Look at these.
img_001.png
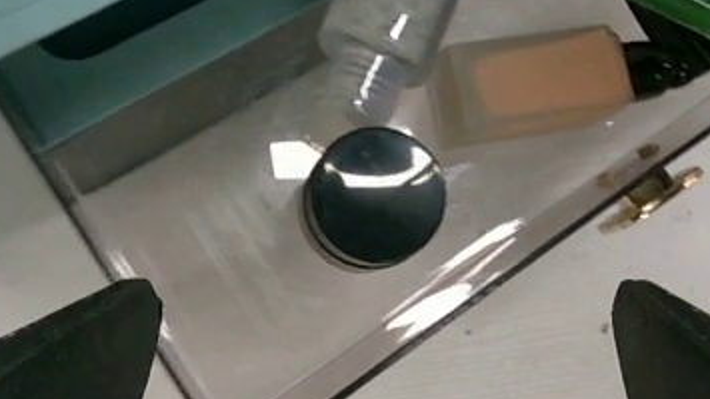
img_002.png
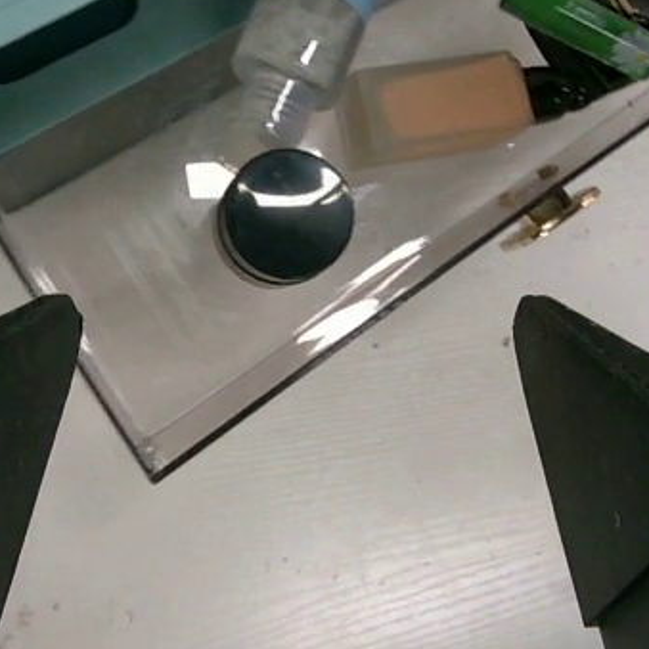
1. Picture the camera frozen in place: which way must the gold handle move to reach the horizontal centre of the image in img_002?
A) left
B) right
A
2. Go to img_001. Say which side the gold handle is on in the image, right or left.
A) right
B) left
A
